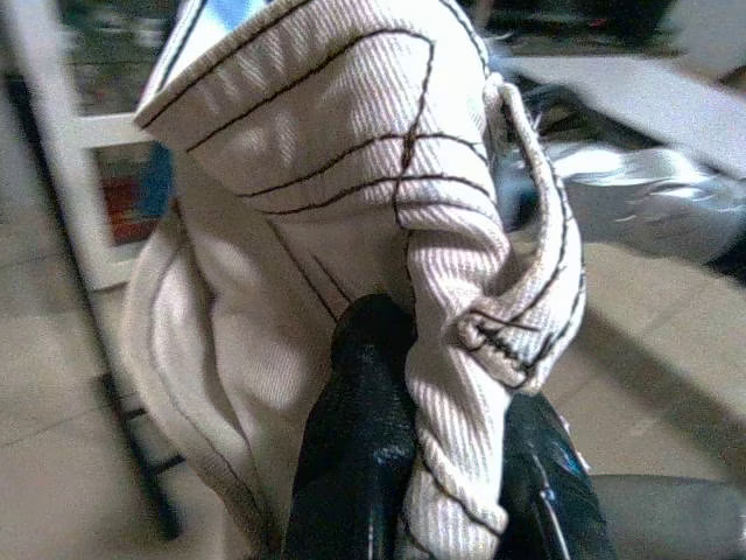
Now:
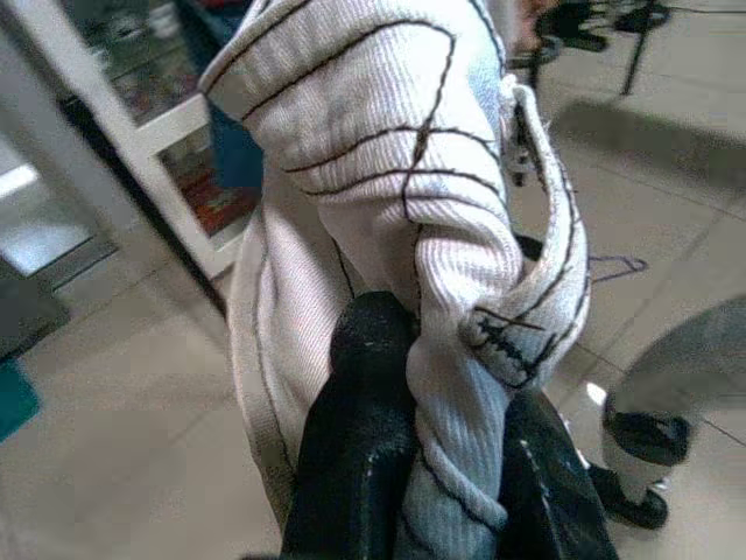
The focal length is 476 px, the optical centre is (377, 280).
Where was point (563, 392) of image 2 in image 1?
hidden
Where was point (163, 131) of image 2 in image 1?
[105, 130]
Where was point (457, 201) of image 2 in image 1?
moved
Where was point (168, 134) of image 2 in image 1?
[109, 135]
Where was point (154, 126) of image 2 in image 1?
[96, 122]
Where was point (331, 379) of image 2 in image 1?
on the gripper
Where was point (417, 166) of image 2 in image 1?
moved
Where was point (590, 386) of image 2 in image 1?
hidden
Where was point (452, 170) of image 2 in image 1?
moved
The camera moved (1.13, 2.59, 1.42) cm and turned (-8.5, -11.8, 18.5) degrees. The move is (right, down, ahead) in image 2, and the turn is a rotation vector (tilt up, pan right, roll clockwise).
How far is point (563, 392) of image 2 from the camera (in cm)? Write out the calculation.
In image 1: hidden, so can't triangulate
Estimated depth ≈ 92.6 cm
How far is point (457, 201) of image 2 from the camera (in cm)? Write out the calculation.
In image 1: it moved, so can't triangulate
Estimated depth ≈ 6.6 cm
